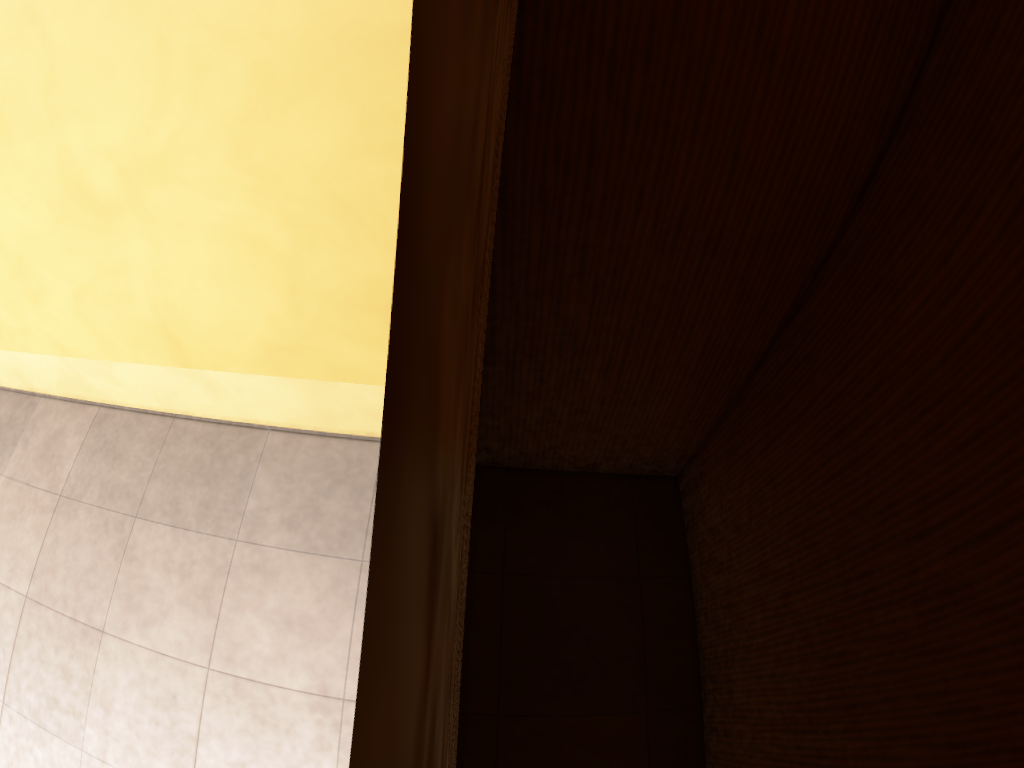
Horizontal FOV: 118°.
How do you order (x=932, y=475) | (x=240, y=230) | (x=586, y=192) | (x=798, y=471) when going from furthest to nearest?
(x=798, y=471) > (x=240, y=230) > (x=586, y=192) > (x=932, y=475)

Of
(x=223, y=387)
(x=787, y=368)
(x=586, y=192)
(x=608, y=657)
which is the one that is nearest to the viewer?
(x=586, y=192)

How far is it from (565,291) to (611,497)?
1175mm

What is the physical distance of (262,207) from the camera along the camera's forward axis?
1.207 metres

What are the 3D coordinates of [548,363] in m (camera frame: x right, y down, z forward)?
(0.126, -0.071, 1.707)

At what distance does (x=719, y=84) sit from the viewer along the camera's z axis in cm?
91.7

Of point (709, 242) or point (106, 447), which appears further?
point (106, 447)

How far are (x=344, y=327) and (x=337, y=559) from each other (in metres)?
1.010

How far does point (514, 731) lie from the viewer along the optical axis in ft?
5.150

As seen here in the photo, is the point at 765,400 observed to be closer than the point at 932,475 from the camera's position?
No

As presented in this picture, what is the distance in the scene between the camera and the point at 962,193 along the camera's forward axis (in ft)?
2.344

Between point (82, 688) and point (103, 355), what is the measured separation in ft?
5.055

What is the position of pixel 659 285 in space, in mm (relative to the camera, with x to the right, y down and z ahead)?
(438, -293, 1411)

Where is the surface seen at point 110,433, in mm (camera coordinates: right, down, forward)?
(-2226, 274, 2112)

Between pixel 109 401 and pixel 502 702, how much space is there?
260.3cm

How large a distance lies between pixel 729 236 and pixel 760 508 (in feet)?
3.083

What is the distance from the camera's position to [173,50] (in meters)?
0.812

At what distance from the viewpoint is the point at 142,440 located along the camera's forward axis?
6.967 feet

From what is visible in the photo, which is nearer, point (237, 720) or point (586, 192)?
point (586, 192)

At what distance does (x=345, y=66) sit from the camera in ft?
2.997

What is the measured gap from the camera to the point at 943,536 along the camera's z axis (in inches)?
29.41

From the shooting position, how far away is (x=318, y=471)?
2172 millimetres

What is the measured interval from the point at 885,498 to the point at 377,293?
1.534 metres
